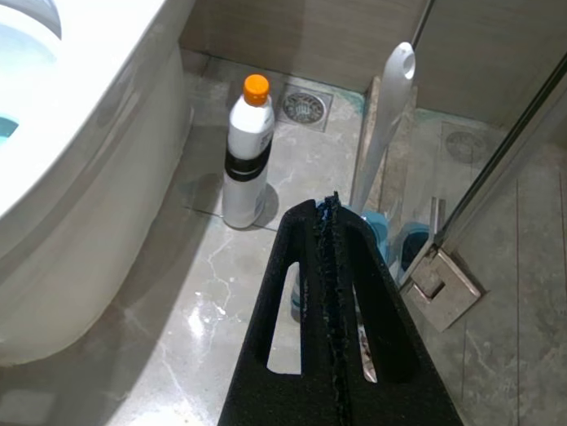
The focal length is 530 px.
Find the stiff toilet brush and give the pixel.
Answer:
[385, 113]

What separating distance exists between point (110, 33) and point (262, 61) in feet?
2.00

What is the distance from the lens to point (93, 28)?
476 mm

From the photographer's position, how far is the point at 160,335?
750 millimetres

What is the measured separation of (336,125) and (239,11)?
0.895ft

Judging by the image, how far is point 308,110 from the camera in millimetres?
1032

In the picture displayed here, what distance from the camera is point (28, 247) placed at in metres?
0.43

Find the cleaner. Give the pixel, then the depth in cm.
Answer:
(246,155), 70.6 cm

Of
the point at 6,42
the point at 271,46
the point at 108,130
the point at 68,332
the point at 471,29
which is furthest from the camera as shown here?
the point at 271,46

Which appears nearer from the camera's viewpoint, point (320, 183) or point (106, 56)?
point (106, 56)

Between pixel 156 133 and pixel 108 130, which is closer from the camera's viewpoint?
pixel 108 130

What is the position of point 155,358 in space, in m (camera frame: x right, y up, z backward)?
(-0.183, -0.206, -0.732)

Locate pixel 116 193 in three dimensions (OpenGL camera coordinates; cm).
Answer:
(-20.9, 2.5, -65.4)

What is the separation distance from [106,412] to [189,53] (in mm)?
703

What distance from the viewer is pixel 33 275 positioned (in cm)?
54.4

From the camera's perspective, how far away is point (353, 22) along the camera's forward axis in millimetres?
941

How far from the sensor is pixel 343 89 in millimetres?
1073

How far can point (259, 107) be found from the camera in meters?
0.67

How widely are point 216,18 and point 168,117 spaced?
30.2 cm
